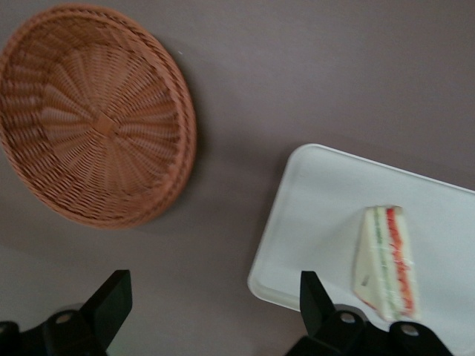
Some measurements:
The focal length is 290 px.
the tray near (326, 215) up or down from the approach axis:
Down.
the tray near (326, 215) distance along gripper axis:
25.7 centimeters.
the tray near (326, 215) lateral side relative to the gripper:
Right.
